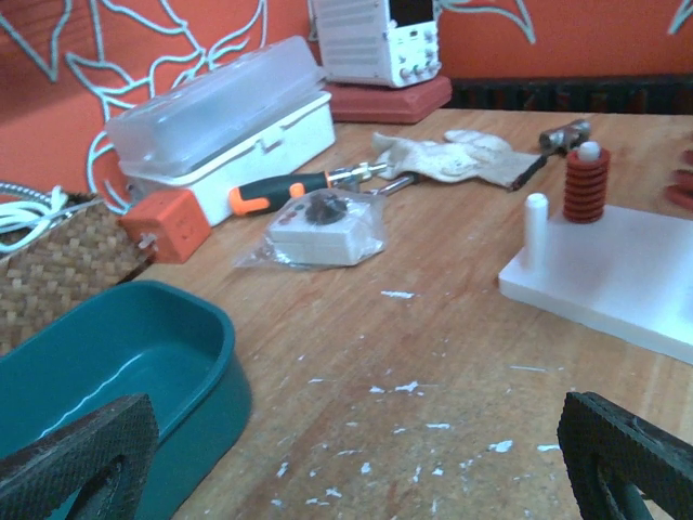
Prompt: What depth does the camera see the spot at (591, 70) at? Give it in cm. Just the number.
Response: 57.0

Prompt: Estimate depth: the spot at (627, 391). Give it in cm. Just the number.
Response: 23.1

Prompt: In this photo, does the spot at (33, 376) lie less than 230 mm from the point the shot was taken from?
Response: no

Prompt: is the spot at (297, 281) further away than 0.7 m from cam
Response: no

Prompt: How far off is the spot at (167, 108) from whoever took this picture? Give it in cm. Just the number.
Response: 43.9

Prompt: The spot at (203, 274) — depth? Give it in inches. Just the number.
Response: 16.9

